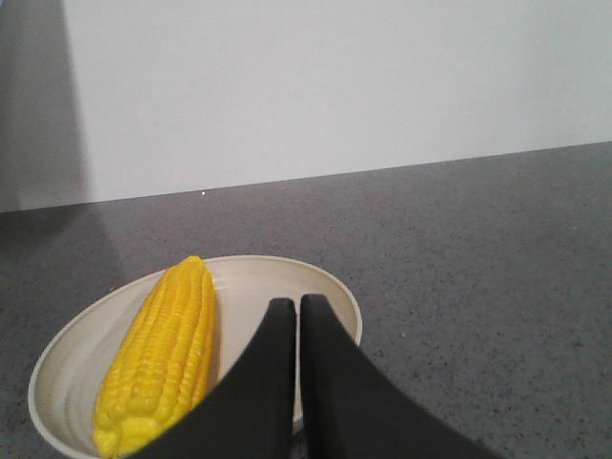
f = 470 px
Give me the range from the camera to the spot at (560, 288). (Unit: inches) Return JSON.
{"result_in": 13.3}
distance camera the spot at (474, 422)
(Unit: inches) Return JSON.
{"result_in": 9.4}
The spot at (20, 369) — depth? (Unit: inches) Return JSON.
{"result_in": 12.6}
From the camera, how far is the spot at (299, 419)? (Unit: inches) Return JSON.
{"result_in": 9.1}
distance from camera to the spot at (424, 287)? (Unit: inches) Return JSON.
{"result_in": 14.1}
